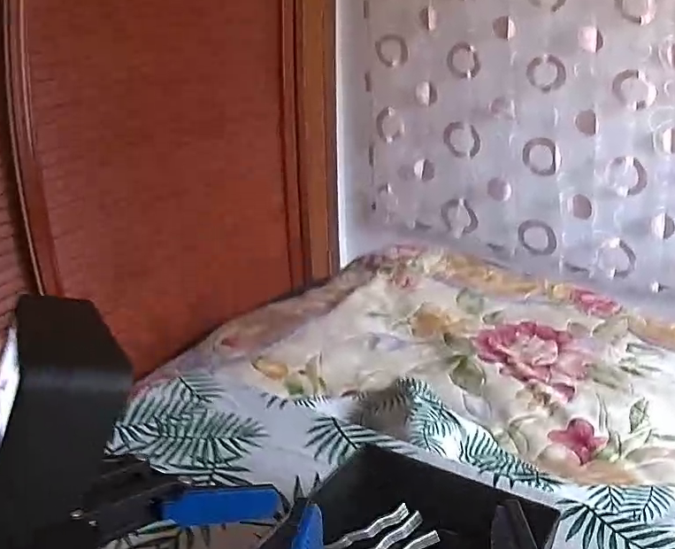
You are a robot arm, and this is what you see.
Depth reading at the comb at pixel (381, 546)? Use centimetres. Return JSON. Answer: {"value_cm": 27.7}
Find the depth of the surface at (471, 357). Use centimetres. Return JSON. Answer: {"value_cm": 106.4}
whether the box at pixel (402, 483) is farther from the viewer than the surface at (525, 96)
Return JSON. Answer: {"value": false}
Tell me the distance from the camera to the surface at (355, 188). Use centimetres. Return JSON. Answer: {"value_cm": 244.5}
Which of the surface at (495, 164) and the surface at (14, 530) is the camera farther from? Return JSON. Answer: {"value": "surface at (495, 164)"}
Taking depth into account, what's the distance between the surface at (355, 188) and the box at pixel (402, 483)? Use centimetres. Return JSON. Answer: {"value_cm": 220.1}
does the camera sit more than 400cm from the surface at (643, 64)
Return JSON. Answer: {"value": false}
